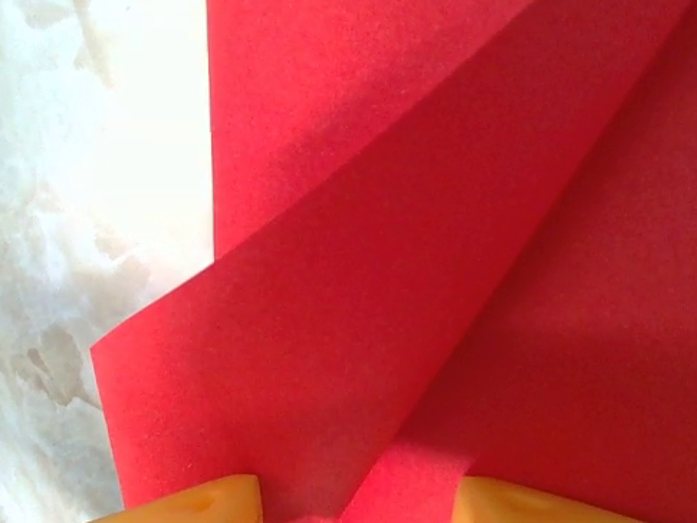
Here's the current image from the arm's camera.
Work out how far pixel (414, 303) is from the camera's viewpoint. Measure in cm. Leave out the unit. 8.1
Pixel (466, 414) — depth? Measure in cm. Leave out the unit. 8.1
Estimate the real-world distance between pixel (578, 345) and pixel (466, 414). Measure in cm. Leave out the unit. 2.0
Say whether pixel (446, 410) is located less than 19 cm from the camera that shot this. yes
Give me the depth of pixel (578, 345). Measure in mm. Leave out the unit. 70
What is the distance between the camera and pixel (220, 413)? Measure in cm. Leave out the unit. 10.1
